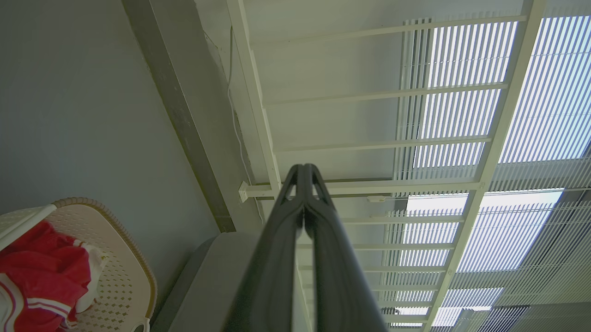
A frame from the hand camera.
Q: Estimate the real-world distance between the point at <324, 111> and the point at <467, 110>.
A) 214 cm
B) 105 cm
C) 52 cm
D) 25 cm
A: C
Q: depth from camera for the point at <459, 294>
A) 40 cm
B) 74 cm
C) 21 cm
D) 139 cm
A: D
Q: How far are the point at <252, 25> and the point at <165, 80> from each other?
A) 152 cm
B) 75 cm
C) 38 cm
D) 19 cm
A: C
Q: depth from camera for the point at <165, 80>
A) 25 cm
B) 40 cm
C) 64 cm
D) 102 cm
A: C
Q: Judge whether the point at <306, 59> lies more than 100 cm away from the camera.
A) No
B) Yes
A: A
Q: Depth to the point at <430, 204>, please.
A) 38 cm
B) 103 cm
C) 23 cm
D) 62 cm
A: B
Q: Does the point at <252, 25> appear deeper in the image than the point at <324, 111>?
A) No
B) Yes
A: A
